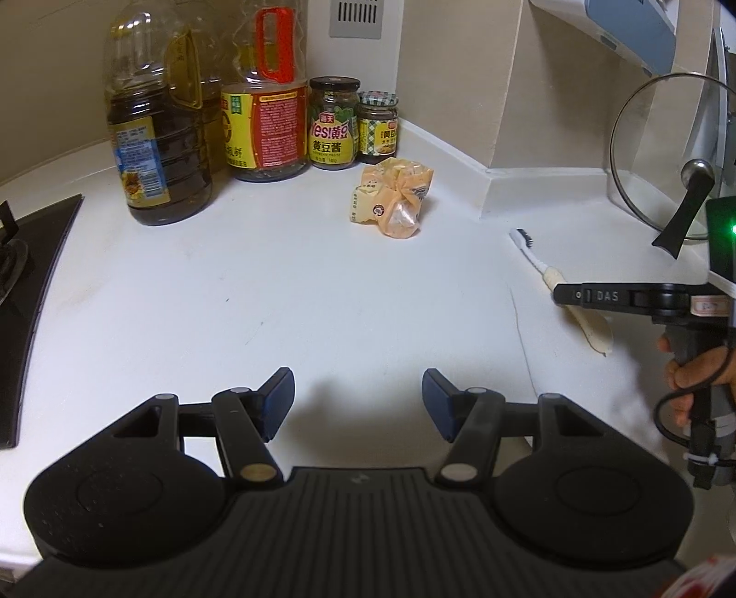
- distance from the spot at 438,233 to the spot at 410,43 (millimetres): 304
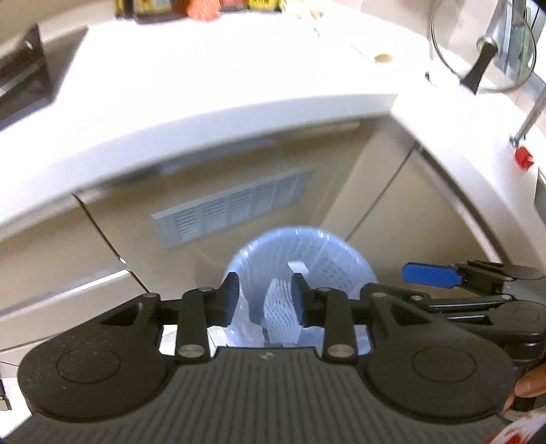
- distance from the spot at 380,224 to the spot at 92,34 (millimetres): 651
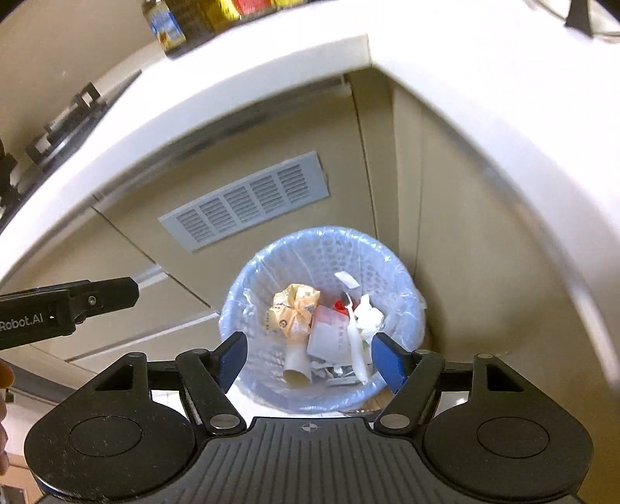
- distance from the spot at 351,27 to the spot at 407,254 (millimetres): 377
